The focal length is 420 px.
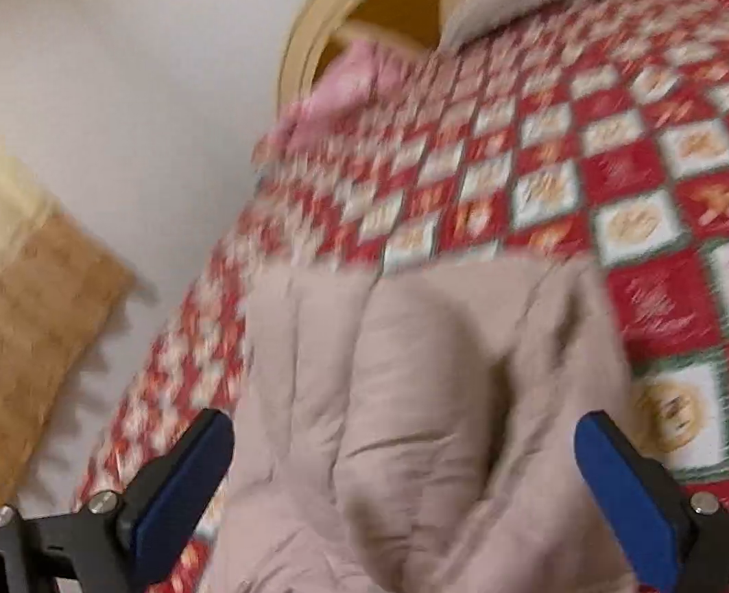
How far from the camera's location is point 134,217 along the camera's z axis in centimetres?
193.2

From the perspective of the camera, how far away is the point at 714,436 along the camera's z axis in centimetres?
17.0

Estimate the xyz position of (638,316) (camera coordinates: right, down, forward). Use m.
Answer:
(0.201, 0.015, 0.263)

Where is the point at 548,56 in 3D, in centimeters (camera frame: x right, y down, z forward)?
(38.0, -51.2, 72.5)

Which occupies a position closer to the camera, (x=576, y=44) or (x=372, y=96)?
(x=576, y=44)

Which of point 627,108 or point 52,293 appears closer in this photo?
point 627,108

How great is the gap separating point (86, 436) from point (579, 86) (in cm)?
209.1

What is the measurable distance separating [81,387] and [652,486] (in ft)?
6.67

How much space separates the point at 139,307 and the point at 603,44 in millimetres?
2087

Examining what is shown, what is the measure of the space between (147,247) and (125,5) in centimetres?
144.3

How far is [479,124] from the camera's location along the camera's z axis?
0.68 m

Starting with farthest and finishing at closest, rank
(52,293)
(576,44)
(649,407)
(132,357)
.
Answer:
1. (132,357)
2. (52,293)
3. (576,44)
4. (649,407)

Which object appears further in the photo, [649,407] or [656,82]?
[656,82]

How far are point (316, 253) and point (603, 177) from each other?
0.49 metres

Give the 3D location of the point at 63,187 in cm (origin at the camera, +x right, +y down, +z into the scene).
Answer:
(-149.2, -52.7, 163.1)

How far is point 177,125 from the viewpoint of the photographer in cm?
220.9

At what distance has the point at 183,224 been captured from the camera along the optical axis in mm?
2156

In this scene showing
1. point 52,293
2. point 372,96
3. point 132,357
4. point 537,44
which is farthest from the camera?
point 132,357

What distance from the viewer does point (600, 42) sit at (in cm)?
62.9

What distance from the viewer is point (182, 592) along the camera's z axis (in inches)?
13.50

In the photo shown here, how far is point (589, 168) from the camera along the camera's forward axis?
41.0 centimetres

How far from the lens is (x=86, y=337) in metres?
1.59

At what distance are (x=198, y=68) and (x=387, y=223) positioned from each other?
6.446ft
